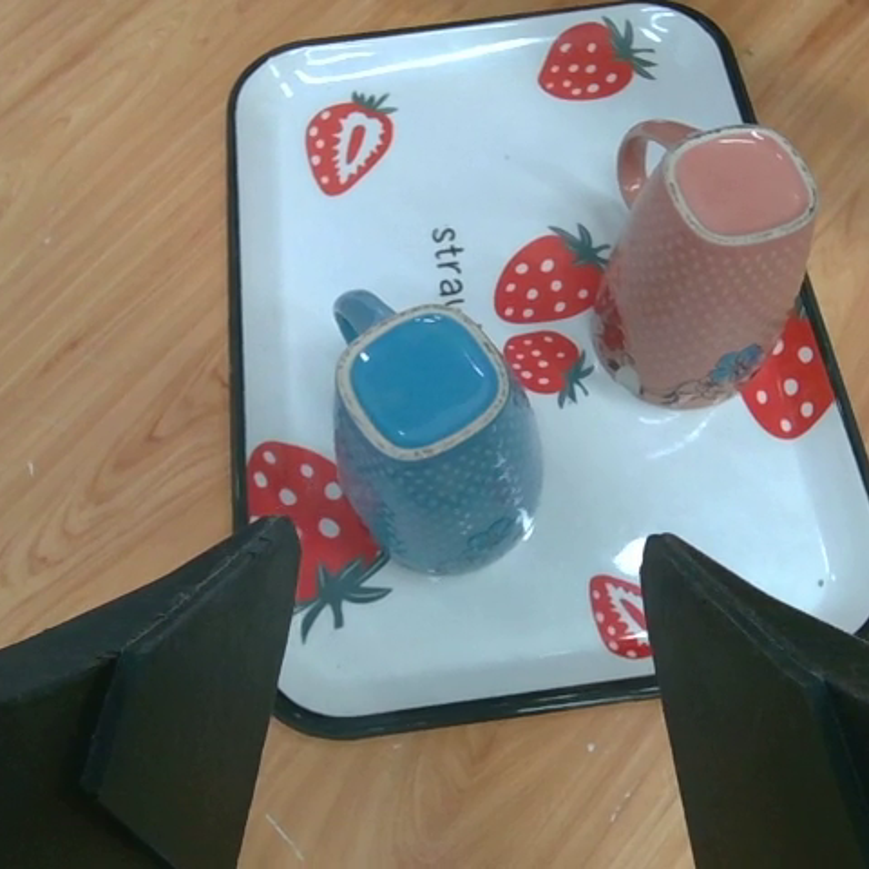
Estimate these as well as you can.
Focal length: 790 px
Would a line sliding down from the top of the photo reach the blue mug at (x=439, y=453) before the pink mug at (x=710, y=252)?
no
Viewing this photo on a small screen that starts at the top and scrolls down, which of the pink mug at (x=710, y=252) or the blue mug at (x=439, y=453) comes into view last?
the blue mug
Should the camera pan left to bring the pink mug at (x=710, y=252) to the centre of the shot?
no
To slide the blue mug at (x=439, y=453) horizontally in the image until it touches the pink mug at (x=710, y=252), which way does the blue mug at (x=439, y=453) move, left or right?
right
